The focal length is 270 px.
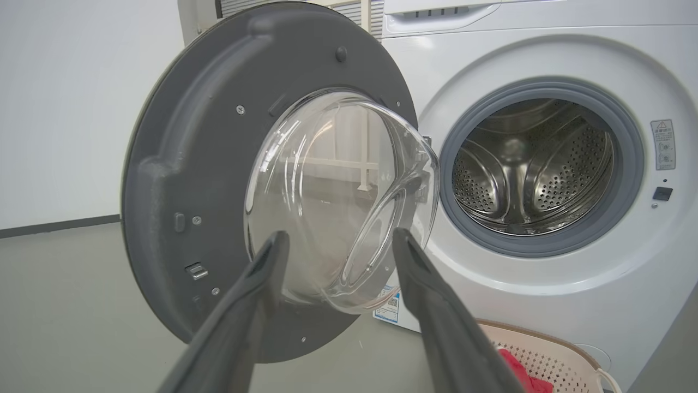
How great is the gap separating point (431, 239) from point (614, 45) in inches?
17.98

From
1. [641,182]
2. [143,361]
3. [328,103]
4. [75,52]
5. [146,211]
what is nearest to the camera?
[146,211]

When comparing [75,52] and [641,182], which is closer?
[641,182]

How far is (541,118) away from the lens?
2.417ft

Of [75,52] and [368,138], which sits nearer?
[368,138]

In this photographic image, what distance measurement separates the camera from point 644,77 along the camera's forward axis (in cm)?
38.0

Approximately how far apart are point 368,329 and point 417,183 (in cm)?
51.6

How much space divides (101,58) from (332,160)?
67.26 inches

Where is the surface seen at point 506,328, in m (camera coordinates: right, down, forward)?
(0.345, 0.264, 0.590)

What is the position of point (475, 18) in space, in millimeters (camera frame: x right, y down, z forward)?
(207, -327, 437)

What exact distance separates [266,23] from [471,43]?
0.372 metres

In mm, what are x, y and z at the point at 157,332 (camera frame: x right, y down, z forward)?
(-549, 341, 720)

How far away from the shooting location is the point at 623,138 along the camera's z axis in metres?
0.418

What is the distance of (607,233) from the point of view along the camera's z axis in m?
0.477

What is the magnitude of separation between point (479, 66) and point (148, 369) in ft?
3.210

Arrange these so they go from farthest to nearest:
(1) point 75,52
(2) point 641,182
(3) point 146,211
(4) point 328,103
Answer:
(1) point 75,52, (2) point 641,182, (4) point 328,103, (3) point 146,211

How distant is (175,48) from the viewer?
52.38 inches

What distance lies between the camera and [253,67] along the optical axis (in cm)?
23.8

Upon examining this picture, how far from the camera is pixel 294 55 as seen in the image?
26.6 centimetres

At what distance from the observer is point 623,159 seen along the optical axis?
0.428 m

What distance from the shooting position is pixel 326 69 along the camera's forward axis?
301 mm

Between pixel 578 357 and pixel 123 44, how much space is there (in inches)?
83.60

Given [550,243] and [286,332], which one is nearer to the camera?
[286,332]
